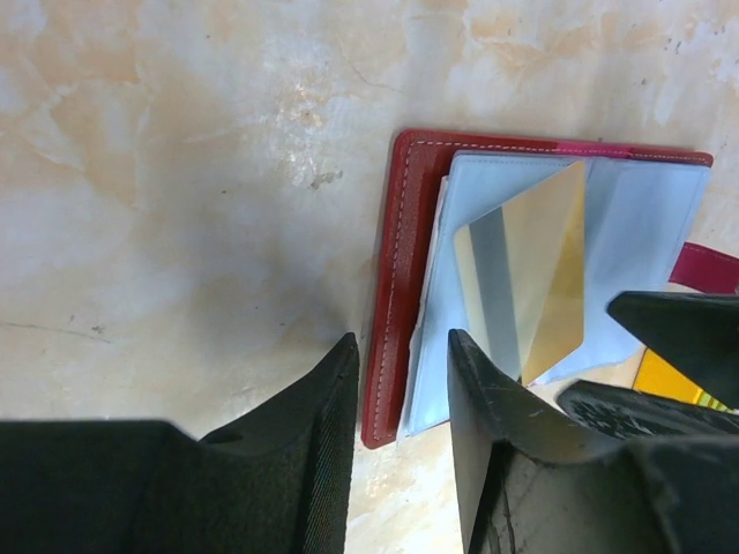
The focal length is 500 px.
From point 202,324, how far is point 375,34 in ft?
0.266

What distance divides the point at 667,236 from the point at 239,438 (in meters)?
0.209

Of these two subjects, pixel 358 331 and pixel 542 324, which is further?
pixel 542 324

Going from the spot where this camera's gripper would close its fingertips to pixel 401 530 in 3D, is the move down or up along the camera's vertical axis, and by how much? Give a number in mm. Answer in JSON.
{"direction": "down", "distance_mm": 90}

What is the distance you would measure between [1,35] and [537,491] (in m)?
0.106

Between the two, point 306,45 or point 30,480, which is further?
point 306,45

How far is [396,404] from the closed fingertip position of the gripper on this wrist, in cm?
3.0

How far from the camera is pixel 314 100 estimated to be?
0.116 metres

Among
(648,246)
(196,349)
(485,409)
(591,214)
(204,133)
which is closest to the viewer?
(485,409)

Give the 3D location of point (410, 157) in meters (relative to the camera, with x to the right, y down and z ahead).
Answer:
(0.011, -0.032, 0.132)

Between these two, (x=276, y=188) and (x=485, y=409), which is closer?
(x=485, y=409)

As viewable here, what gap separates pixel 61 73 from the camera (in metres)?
0.092

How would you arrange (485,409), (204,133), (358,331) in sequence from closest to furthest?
(485,409) → (204,133) → (358,331)

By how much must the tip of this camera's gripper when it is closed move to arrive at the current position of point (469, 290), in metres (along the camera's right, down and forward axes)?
(0.021, -0.015, 0.007)

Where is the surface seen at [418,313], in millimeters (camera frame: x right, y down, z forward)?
(15, 11, 153)

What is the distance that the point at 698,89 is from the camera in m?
0.189

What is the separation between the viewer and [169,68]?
0.326ft

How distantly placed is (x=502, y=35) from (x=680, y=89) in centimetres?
9.7

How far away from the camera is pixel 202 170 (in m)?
0.110

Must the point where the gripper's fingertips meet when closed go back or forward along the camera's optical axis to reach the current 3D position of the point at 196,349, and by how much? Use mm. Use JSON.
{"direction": "back", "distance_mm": 21}

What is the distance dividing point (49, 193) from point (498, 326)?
13.1cm

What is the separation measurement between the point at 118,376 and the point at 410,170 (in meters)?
0.088

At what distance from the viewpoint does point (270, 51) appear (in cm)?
10.7

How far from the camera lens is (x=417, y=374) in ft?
0.525

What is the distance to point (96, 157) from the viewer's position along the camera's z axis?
100 mm

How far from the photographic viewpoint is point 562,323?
0.623 feet

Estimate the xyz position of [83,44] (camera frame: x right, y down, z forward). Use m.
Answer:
(-0.051, -0.041, 0.091)
